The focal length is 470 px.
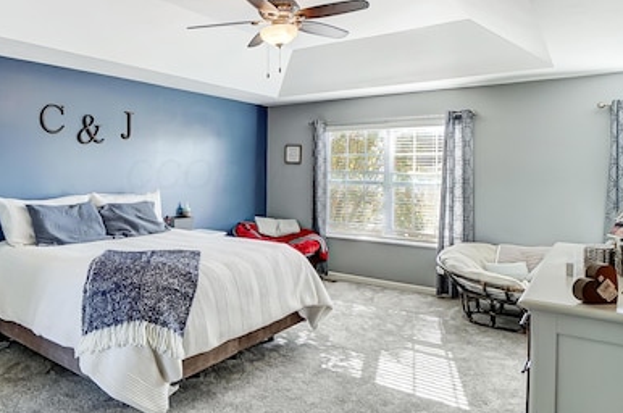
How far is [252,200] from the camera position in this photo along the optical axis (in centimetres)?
689

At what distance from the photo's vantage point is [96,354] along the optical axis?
2561 mm

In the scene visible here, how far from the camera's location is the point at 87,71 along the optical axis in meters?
4.37

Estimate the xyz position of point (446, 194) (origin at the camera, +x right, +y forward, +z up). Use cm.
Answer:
(147, 570, 16)

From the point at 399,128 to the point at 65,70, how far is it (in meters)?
3.93

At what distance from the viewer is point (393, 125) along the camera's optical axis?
19.8ft

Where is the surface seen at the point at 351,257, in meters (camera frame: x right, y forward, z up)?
(0.47, 6.46, -0.65)

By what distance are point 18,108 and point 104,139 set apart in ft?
3.09

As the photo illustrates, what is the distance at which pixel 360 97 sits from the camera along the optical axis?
6.17 metres

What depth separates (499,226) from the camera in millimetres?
5581

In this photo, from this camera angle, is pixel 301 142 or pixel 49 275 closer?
pixel 49 275

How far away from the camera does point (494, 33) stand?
13.7 ft

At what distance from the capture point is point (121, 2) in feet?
11.5

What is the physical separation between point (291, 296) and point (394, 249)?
270cm

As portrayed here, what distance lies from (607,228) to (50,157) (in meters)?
5.34

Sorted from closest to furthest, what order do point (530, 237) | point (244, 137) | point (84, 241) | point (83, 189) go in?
point (84, 241)
point (83, 189)
point (530, 237)
point (244, 137)

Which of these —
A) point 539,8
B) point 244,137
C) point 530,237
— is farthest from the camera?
point 244,137

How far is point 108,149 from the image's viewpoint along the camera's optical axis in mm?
4687

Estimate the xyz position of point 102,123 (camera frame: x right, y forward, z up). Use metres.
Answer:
(-2.18, 4.60, 0.87)

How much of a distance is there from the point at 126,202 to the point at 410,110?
3508mm

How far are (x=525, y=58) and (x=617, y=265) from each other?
2860 mm

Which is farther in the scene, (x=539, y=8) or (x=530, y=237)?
(x=530, y=237)

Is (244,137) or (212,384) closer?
(212,384)
